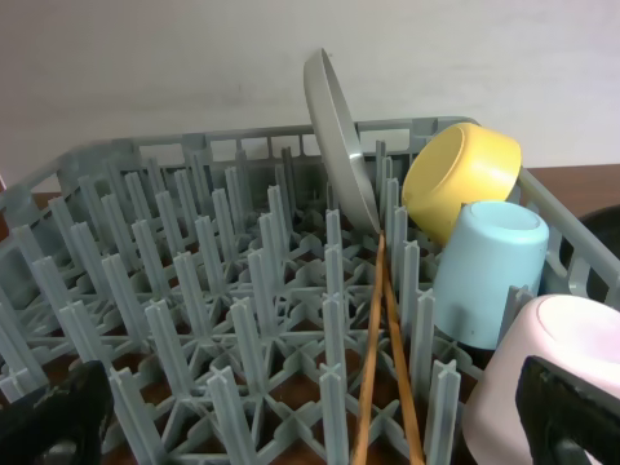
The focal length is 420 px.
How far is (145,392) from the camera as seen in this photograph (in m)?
0.297

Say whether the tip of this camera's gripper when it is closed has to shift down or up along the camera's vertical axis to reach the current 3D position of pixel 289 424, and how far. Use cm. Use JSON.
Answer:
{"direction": "down", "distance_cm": 8.0}

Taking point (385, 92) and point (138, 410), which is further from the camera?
point (385, 92)

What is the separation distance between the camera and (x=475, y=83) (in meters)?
0.549

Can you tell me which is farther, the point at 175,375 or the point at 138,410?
the point at 175,375

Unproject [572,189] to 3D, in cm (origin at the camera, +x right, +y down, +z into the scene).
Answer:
(33.3, -5.5, 52.2)

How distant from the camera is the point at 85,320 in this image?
261 mm

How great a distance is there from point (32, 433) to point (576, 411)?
95 mm

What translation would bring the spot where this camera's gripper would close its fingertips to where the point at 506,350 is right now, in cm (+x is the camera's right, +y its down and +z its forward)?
(9.5, 2.3, 10.5)

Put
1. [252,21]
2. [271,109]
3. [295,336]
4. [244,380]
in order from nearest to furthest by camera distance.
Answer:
[244,380] < [295,336] < [252,21] < [271,109]

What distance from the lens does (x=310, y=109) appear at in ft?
1.112

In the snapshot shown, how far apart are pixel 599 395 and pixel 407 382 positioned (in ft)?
0.675

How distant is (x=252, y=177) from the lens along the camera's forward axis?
54.2 centimetres

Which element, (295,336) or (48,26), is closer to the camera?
(295,336)

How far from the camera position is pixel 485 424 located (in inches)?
8.15

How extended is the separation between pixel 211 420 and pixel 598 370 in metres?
0.209

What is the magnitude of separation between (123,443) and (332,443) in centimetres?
13.7

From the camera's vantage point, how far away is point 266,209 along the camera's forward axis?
1.720 ft

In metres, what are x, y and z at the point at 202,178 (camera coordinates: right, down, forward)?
(-0.131, -0.065, 0.513)

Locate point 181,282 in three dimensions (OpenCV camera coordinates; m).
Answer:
(-0.092, 0.036, 0.303)

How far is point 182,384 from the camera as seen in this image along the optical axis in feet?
0.912

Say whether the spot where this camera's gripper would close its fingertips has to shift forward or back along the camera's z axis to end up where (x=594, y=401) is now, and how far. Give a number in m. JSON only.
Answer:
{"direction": "back", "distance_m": 0.025}

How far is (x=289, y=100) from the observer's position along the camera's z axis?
0.580 meters

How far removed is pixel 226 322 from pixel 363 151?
29.9cm

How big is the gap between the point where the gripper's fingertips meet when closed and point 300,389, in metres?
0.205

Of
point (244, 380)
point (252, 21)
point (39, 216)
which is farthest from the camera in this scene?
point (252, 21)

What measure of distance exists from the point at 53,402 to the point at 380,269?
0.311 m
